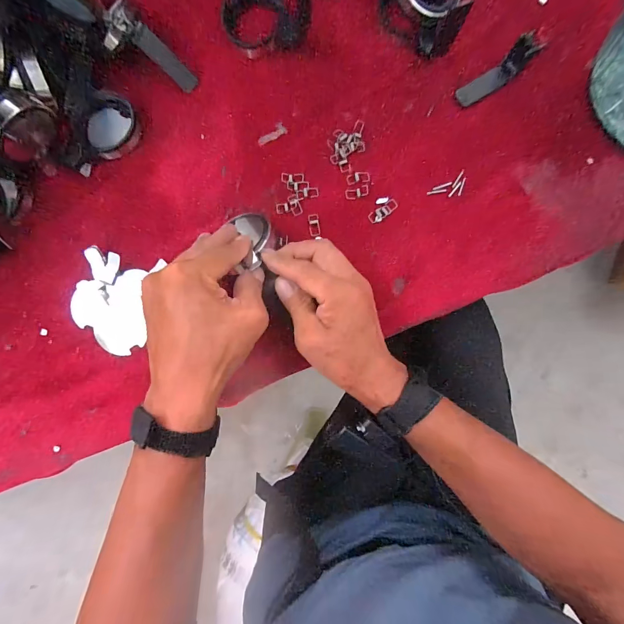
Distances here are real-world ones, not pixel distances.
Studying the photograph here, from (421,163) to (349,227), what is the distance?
0.341 feet

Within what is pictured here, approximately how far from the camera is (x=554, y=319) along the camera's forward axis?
100.8 centimetres

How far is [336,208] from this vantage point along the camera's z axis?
349 mm

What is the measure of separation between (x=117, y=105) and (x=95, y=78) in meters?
0.029

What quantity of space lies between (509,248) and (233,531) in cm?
62.7

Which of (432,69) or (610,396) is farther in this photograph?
(610,396)

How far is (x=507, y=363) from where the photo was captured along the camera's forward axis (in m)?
1.137

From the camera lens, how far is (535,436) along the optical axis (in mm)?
1020

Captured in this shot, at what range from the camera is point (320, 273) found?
270mm

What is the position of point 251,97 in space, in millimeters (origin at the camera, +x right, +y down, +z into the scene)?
(-69, -243, 370)

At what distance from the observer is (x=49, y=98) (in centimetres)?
33.8

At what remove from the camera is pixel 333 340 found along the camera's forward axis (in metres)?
0.266

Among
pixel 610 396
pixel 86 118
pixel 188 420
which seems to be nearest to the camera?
pixel 188 420

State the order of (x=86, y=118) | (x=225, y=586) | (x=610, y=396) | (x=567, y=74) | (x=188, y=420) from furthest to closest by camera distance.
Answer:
(x=610, y=396) > (x=225, y=586) > (x=86, y=118) > (x=567, y=74) > (x=188, y=420)

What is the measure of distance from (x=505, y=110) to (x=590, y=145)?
91mm

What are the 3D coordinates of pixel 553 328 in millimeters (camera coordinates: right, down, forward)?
(753, 51, 1018)

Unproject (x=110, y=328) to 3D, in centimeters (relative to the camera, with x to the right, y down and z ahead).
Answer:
(-21.6, 1.8, 34.9)

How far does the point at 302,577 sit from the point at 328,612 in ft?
0.169

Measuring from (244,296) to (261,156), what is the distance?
0.624 feet

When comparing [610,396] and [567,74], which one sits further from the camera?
[610,396]

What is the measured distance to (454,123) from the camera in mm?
348

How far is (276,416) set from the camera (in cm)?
101.8

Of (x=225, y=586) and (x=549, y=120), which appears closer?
(x=549, y=120)
